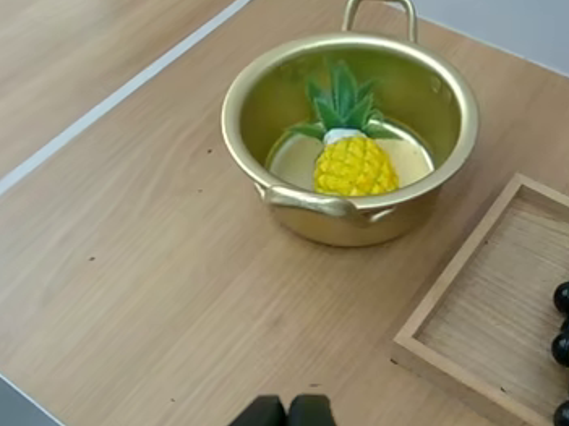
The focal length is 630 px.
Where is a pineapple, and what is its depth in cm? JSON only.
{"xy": [354, 167], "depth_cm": 39.5}
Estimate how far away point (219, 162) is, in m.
0.477
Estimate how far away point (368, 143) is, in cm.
41.2
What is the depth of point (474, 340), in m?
0.381
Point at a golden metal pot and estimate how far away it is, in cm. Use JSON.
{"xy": [423, 94], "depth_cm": 45.9}
